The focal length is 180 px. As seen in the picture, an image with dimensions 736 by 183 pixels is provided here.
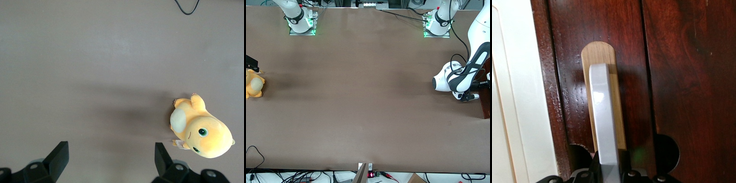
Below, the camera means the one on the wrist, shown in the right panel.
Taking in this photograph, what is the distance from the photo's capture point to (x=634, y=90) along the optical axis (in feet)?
0.51

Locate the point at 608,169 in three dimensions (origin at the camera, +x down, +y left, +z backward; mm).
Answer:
(59, 4, -130)

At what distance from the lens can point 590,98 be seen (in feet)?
0.50

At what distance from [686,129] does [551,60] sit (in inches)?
5.32

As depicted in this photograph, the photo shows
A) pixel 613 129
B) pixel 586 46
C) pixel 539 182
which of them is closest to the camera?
pixel 539 182

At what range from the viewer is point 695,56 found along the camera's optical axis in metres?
0.15

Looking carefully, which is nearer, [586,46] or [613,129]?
[613,129]

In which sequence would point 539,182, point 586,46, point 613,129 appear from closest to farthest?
1. point 539,182
2. point 613,129
3. point 586,46

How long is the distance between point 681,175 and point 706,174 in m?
0.02

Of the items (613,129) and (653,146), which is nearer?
(613,129)

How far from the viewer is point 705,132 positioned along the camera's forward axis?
0.15m

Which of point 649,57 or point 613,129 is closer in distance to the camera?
point 613,129

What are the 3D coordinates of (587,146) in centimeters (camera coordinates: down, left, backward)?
(5.1, 2.4, -16.1)

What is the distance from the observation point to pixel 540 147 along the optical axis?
16.4cm

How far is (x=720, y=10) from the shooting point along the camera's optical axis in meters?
0.14

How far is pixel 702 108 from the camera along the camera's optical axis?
153mm

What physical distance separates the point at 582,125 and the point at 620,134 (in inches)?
1.48

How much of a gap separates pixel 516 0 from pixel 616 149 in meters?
0.15

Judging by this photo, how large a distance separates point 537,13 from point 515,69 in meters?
0.05

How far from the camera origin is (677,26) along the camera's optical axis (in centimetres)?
14.6

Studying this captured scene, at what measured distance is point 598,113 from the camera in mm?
128

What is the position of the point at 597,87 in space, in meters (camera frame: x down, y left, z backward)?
(-0.002, 0.012, -0.127)

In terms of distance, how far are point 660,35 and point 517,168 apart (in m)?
0.18
